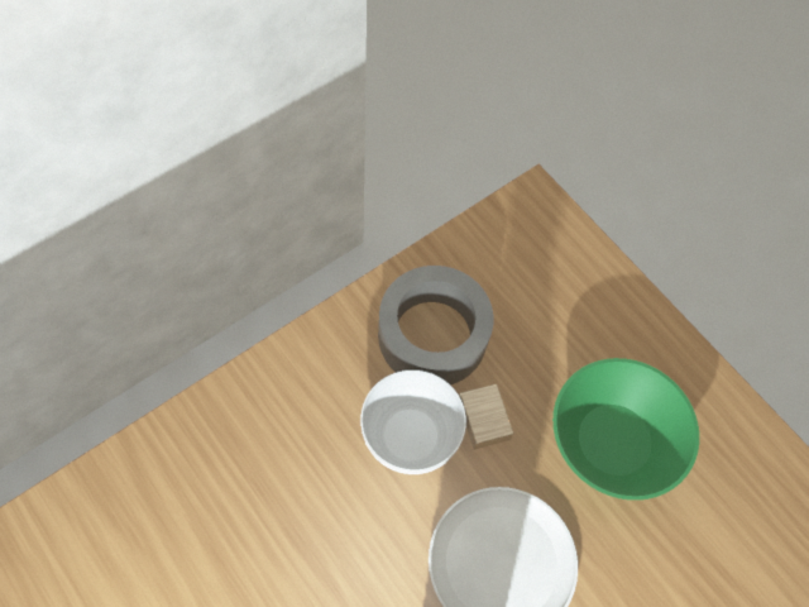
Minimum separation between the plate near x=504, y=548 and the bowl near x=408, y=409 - 4 centimeters
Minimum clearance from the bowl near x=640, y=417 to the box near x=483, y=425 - 4 centimeters
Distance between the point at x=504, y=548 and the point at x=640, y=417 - 19 centimeters
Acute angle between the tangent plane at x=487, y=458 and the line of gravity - 90 deg
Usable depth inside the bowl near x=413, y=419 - 5 centimeters
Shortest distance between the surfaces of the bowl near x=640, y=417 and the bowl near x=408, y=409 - 8 centimeters
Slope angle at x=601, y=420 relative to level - 0 deg
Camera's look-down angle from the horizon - 64 deg
